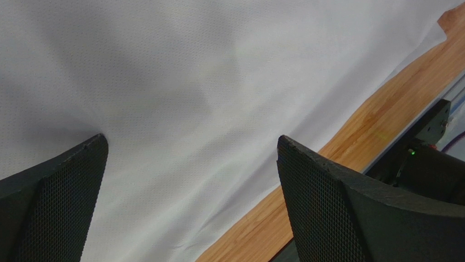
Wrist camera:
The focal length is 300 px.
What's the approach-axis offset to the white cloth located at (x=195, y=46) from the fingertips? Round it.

Approximately 4 cm

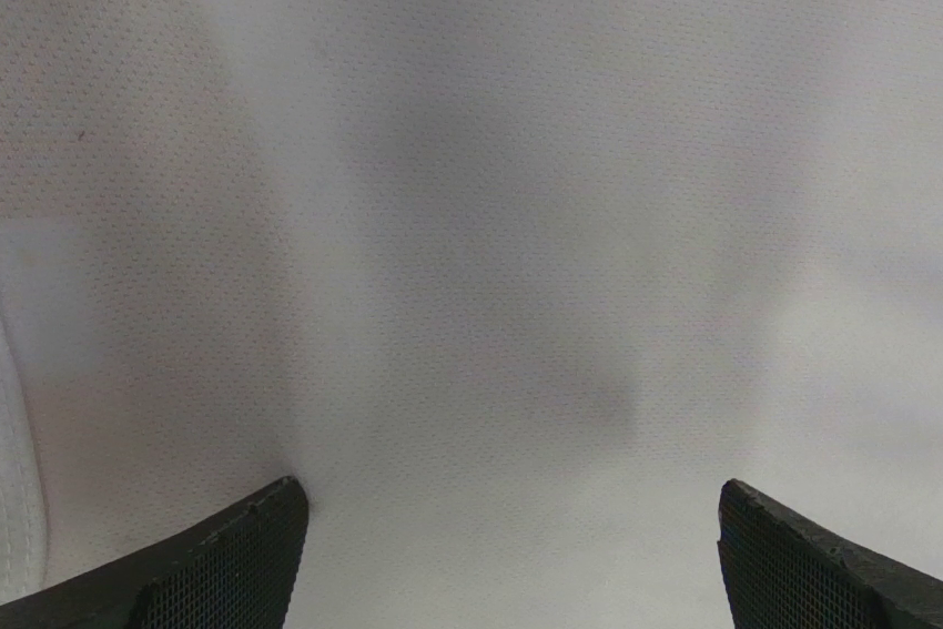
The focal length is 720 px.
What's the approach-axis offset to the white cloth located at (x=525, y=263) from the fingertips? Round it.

Approximately 4 cm

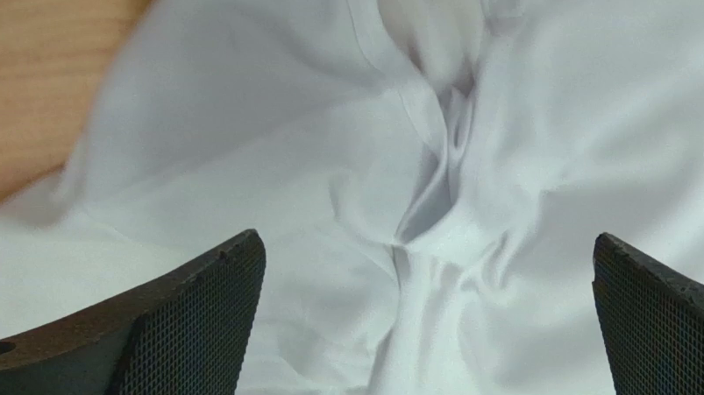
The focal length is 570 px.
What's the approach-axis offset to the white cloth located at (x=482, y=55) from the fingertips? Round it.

Approximately 13 cm

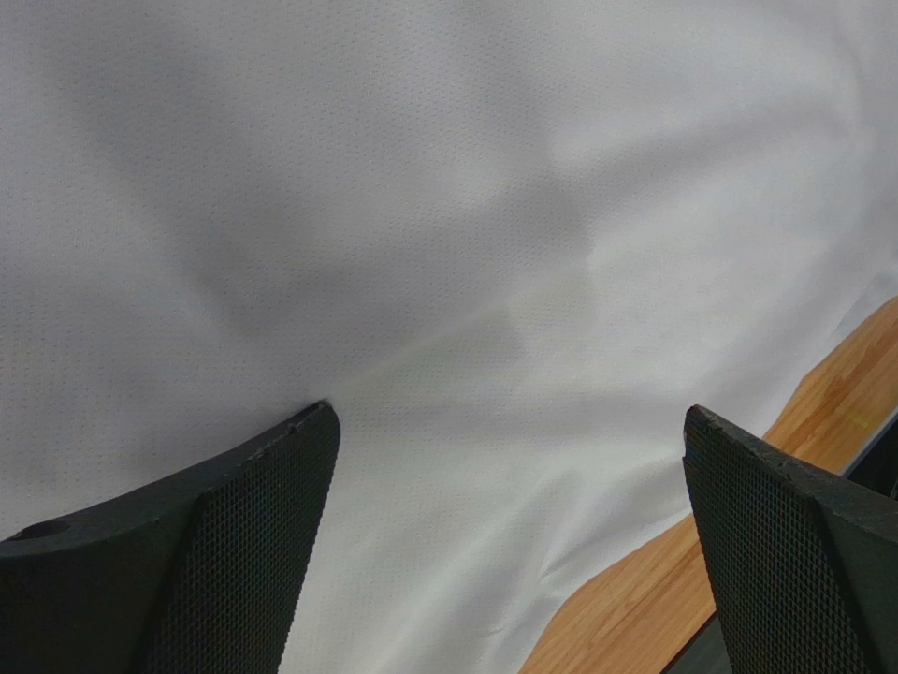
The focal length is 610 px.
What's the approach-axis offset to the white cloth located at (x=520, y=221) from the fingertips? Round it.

Approximately 5 cm

